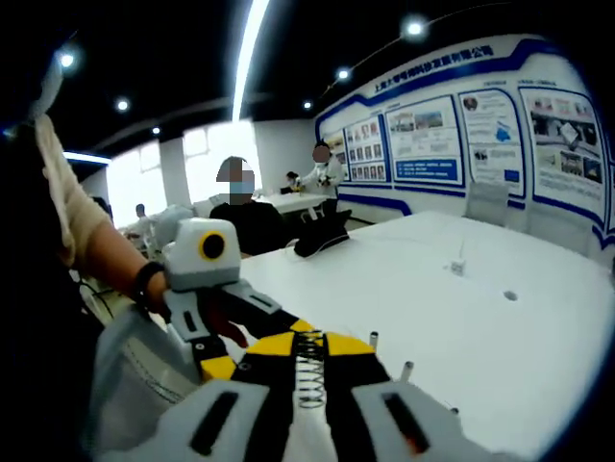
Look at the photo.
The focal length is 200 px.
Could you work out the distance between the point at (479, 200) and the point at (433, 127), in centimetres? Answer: 104.4 centimetres
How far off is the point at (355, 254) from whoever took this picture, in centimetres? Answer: 64.4 centimetres
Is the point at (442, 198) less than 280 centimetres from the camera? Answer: Yes
